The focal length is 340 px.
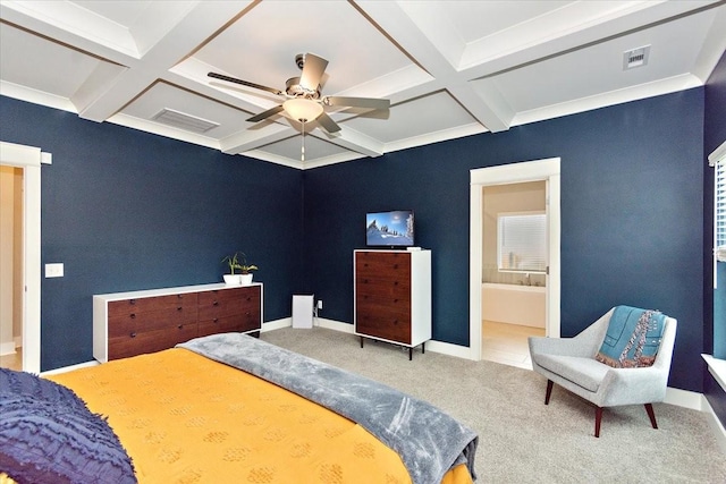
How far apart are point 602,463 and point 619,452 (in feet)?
0.68

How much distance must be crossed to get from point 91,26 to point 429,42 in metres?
2.14

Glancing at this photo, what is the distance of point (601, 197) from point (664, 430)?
1.94m

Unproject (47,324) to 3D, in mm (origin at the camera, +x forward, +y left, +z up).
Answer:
(3281, 3050, -799)

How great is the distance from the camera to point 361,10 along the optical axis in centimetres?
189

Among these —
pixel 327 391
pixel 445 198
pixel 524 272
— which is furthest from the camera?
pixel 524 272

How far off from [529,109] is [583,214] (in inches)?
47.2

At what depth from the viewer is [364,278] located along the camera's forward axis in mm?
4391

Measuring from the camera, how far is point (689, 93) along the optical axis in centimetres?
283

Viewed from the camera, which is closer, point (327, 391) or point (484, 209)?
point (327, 391)

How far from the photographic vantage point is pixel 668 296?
114 inches

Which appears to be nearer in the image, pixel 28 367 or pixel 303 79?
pixel 303 79

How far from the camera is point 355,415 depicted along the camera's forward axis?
1.40 m

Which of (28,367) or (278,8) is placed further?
(28,367)

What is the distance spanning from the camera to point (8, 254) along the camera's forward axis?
4.22 m

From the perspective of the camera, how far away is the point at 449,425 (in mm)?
1424

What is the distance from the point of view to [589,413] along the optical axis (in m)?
2.69

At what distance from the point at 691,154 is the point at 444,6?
2462mm

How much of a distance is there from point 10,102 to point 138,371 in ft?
9.84

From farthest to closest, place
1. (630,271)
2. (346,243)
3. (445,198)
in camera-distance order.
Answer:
1. (346,243)
2. (445,198)
3. (630,271)

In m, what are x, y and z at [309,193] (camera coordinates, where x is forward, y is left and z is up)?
(5.77, 0.91, 0.83)

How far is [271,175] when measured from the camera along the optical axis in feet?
17.6

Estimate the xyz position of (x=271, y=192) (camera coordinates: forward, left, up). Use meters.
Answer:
(5.36, 1.44, 0.79)
